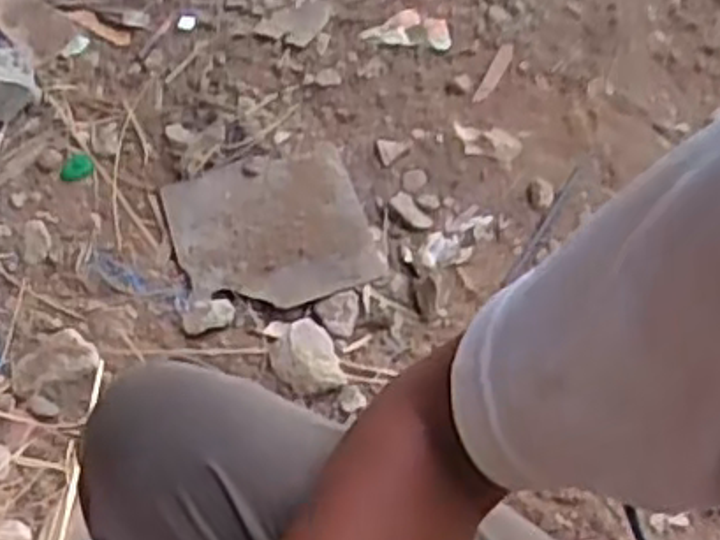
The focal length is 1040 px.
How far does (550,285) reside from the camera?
0.41 meters

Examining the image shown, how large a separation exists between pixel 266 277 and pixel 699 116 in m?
0.56

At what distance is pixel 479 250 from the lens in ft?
3.82

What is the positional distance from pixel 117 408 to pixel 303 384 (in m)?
0.52

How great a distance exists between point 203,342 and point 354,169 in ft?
0.93

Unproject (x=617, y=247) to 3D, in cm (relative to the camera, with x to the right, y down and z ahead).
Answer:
(8.7, -0.7, 37.2)

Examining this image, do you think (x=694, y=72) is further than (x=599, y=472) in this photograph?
Yes

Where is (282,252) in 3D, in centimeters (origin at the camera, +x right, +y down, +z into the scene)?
(-8.6, -1.9, 114.6)

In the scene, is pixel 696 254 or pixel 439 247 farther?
pixel 439 247

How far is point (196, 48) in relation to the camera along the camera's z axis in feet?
4.37

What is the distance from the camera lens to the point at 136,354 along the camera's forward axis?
1070mm

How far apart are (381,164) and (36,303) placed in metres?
0.43

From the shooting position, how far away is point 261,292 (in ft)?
3.70

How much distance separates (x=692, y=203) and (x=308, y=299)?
0.80 meters

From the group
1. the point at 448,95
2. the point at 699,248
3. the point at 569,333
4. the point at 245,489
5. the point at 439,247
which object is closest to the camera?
the point at 699,248

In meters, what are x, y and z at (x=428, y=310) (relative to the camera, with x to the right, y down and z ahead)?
(0.070, 0.043, 1.101)

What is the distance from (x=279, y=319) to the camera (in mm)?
1113

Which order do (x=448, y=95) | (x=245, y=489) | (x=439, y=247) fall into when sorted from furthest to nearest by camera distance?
(x=448, y=95)
(x=439, y=247)
(x=245, y=489)

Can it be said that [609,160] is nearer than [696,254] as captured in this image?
No

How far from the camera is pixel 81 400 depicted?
1028 mm

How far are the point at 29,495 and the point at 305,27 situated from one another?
2.322 feet

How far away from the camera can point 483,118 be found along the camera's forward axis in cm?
128.3

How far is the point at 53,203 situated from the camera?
3.897ft
